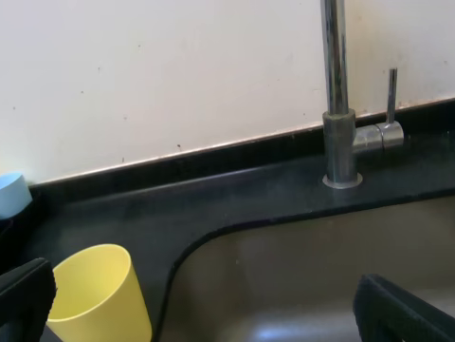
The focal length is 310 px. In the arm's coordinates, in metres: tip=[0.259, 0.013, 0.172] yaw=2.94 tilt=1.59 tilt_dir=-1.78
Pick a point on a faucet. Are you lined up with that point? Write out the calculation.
Faucet: pixel (337, 95)
Spot straight below the gripper: below the picture
Offset right in the picture ≈ 0.140 m
Offset up in the picture ≈ 0.285 m
Picture right, in the arm's axes = (cos(yaw), sin(yaw)) = (cos(2.94), sin(2.94)) = (-0.980, 0.200)
Picture up, in the arm's axes = (-sin(yaw), cos(yaw)) = (-0.200, -0.980)
Move = offset right × picture right + offset up × picture up = 0.140 × (-0.980, 0.200) + 0.285 × (-0.200, -0.980) = (-0.194, -0.251) m
New position = tip + move = (0.259, 0.013) + (-0.194, -0.251) = (0.065, -0.238) m
Distance to move = √((-0.194)² + (-0.251)²) = 0.317 m
Lined up (within 0.02 m)? 0.317 ≥ 0.02, so no
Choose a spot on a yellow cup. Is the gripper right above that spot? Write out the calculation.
Yellow cup: pixel (97, 291)
Spot straight below the gripper: below the picture
Offset right in the picture ≈ -0.129 m
Offset up in the picture ≈ 0.121 m
Picture right, in the arm's axes = (cos(yaw), sin(yaw)) = (cos(2.94), sin(2.94)) = (-0.980, 0.200)
Picture up, in the arm's axes = (-sin(yaw), cos(yaw)) = (-0.200, -0.980)
Move = offset right × picture right + offset up × picture up = -0.129 × (-0.980, 0.200) + 0.121 × (-0.200, -0.980) = (0.102, -0.144) m
New position = tip + move = (0.259, 0.013) + (0.102, -0.144) = (0.361, -0.131) m
Distance to move = √(0.102² + (-0.144)²) = 0.176 m
Lined up (within 0.02 m)? 0.176 ≥ 0.02, so no
